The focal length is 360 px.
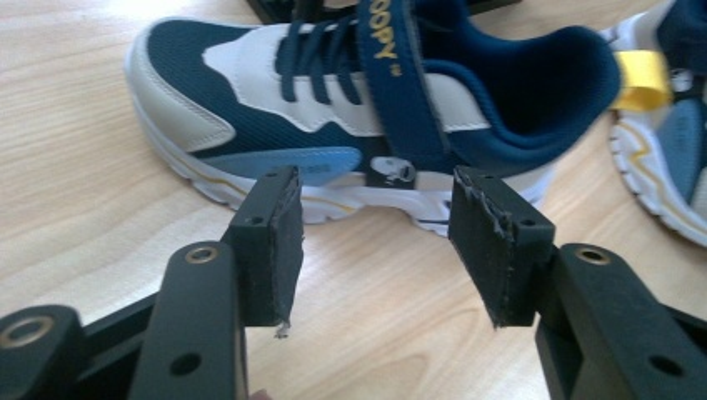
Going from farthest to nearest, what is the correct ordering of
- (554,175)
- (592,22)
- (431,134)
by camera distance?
1. (592,22)
2. (554,175)
3. (431,134)

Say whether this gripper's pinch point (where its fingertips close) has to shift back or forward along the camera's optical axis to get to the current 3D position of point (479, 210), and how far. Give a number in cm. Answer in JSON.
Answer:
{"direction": "back", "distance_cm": 1.9}

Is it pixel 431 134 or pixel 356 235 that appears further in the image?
pixel 356 235

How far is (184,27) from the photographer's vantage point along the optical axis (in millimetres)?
158

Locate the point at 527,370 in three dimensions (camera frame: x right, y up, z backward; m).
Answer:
(0.090, -0.088, -0.184)

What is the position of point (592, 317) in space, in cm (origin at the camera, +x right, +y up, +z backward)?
(3.8, -1.9, -5.7)

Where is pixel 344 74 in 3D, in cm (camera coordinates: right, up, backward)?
(-0.3, 4.9, -14.0)

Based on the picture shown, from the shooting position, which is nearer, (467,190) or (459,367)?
(467,190)

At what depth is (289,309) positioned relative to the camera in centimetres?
9.1

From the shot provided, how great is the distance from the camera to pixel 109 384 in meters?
0.062

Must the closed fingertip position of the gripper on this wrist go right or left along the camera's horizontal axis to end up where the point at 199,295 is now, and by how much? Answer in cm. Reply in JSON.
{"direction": "left", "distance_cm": 3.7}

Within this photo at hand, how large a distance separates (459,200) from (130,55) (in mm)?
146

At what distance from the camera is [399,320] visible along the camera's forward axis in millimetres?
177

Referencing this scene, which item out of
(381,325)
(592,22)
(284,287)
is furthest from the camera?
(592,22)

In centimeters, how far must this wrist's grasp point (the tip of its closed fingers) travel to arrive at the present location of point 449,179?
5.2

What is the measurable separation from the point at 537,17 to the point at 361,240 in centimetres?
30.5

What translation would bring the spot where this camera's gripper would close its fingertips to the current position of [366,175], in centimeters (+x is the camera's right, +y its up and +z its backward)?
(-0.4, 1.2, -3.9)

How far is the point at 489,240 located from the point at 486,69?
0.106 meters

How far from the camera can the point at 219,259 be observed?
0.240 ft

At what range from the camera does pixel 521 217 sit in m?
0.079

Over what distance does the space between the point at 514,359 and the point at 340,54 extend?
0.559ft

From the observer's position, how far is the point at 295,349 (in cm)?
15.9

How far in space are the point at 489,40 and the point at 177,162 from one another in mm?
151

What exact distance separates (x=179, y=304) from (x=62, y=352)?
1.7 cm

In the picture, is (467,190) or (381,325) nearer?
(467,190)

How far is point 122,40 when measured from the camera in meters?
0.203

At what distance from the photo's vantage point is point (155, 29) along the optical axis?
0.153 metres
